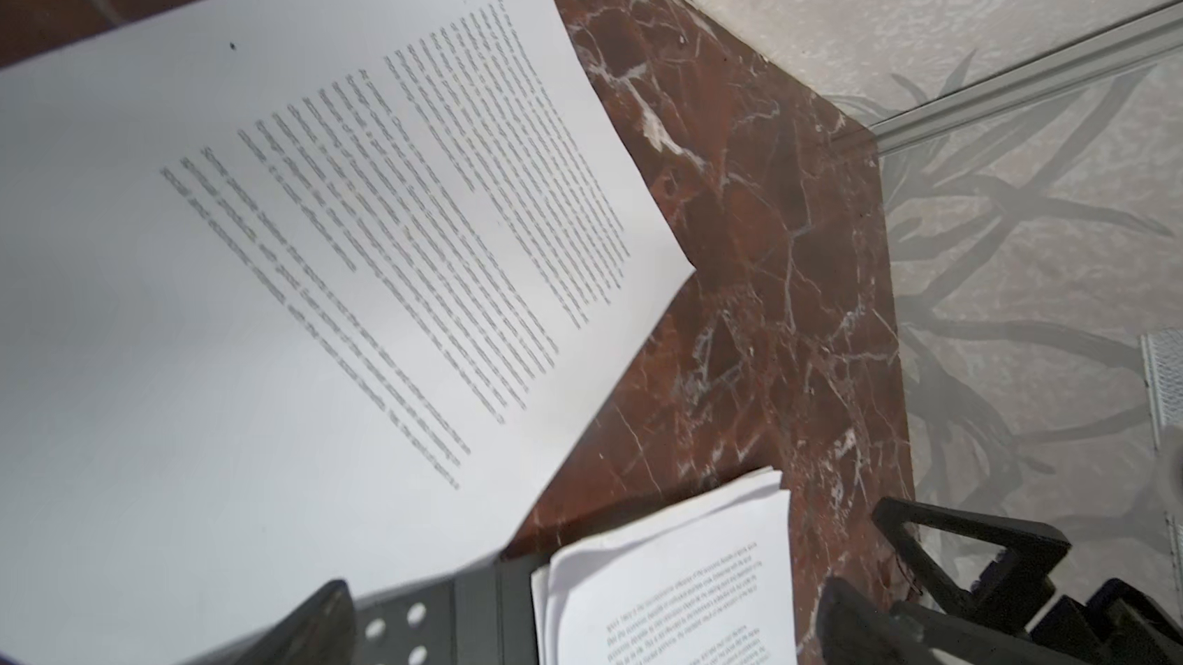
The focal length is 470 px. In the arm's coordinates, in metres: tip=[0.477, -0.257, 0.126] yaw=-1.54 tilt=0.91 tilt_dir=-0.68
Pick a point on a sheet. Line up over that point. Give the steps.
Sheet: pixel (305, 268)
Going straight down, the gripper lands at: (390, 525)
Error right in the image ~ -0.036 m
Error up in the image ~ 0.087 m
Image right, in the arm's axes = (cos(yaw), sin(yaw)) = (cos(-1.54), sin(-1.54)) = (0.031, -1.000)
Image up, in the arm's axes = (-sin(yaw), cos(yaw)) = (1.000, 0.031)
Move = error right * image right + error up * image up = -0.036 * (0.031, -1.000) + 0.087 * (1.000, 0.031) = (0.086, 0.039) m
Target = tip + move = (0.477, -0.257) + (0.086, 0.039) = (0.563, -0.218) m
Distance to move = sqrt(0.086**2 + 0.039**2) = 0.094 m
Lined up to begin with (within 0.02 m)? 0.094 >= 0.02, so no
